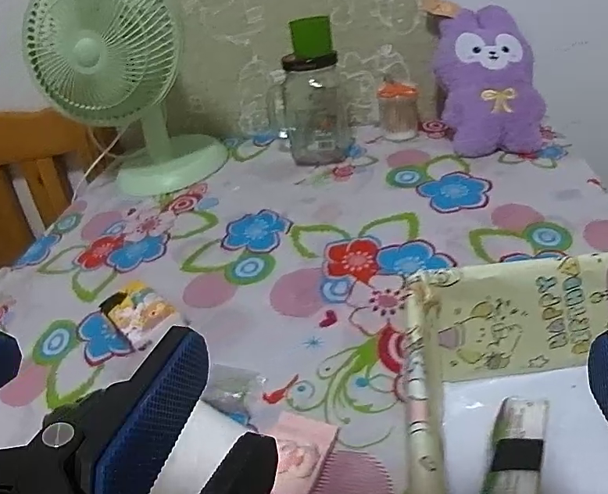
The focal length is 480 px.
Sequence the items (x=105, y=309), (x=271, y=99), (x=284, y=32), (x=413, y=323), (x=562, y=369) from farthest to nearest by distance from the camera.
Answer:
(x=271, y=99)
(x=284, y=32)
(x=105, y=309)
(x=562, y=369)
(x=413, y=323)

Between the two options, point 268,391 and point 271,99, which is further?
point 271,99

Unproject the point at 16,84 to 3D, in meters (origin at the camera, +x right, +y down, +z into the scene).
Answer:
(-0.559, -0.278, 0.754)

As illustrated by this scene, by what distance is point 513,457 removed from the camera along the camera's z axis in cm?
18.5

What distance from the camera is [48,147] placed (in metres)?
0.778

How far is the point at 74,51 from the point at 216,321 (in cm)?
34.5

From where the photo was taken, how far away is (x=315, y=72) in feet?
1.817

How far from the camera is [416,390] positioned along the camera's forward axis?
0.611 feet

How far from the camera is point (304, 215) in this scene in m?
0.517

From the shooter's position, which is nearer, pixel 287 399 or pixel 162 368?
pixel 162 368

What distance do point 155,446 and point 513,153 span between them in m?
0.579

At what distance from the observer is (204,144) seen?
68.8 centimetres

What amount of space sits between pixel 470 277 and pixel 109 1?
1.527ft

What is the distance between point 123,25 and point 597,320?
0.522 m

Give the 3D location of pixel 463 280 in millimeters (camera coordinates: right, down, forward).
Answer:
(82, 18, 242)

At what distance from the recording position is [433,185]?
527mm

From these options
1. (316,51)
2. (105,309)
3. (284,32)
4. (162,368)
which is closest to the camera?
(162,368)

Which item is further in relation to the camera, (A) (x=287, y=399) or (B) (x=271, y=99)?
(B) (x=271, y=99)

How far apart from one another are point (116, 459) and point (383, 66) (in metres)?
0.683

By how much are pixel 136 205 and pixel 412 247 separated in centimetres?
37.0

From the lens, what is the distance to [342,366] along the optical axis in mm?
333

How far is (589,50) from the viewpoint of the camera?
0.595m

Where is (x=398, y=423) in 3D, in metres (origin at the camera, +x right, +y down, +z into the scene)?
(0.056, 0.112, 0.285)
